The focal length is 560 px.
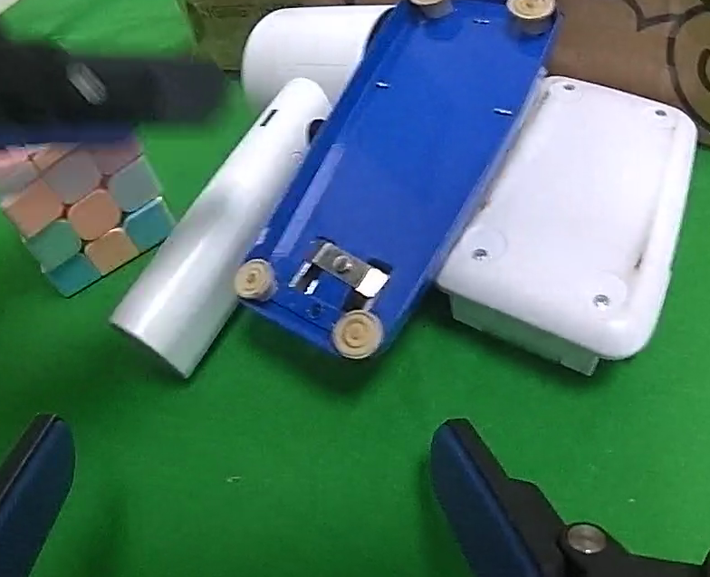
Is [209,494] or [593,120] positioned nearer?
[209,494]

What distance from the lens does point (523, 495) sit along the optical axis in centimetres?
9.4

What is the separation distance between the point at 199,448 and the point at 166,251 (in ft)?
0.201

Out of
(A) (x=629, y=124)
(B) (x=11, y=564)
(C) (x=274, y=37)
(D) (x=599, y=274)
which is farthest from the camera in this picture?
(C) (x=274, y=37)

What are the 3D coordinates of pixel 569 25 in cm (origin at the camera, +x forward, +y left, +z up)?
(17.4, -8.1, 9.1)

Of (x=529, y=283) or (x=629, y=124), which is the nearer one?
(x=529, y=283)

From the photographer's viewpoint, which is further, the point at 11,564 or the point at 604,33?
the point at 604,33

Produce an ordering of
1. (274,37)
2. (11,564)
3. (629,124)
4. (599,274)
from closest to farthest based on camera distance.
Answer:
(11,564) < (599,274) < (629,124) < (274,37)

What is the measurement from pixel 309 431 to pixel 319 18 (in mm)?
144

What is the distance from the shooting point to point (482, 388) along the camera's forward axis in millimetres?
149

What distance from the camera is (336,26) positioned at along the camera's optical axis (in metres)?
0.183

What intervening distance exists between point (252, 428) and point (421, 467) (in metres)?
0.050

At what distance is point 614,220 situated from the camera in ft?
0.471

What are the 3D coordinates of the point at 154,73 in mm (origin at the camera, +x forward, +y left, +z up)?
(115, 44, 49)

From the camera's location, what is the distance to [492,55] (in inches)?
6.43

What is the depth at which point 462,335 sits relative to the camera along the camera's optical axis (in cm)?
16.0

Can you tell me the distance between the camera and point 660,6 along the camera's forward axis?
0.149 m

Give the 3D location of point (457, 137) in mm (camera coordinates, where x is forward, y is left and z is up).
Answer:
(157, -31, 43)

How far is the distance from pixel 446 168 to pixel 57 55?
0.345ft

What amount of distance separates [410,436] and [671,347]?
0.261ft

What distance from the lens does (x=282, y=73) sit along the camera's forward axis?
19.4 centimetres

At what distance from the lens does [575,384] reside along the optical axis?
14.3 cm

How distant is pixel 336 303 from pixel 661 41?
0.144 metres
